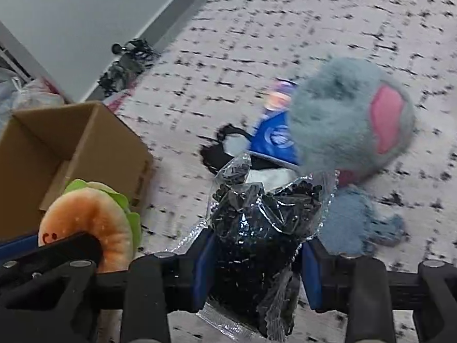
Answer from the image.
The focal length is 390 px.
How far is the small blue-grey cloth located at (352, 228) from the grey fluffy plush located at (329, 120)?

7.3 centimeters

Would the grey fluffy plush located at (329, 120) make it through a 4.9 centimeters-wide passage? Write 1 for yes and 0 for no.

0

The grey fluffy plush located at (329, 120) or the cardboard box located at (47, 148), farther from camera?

the cardboard box

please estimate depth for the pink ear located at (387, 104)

25.3 centimeters

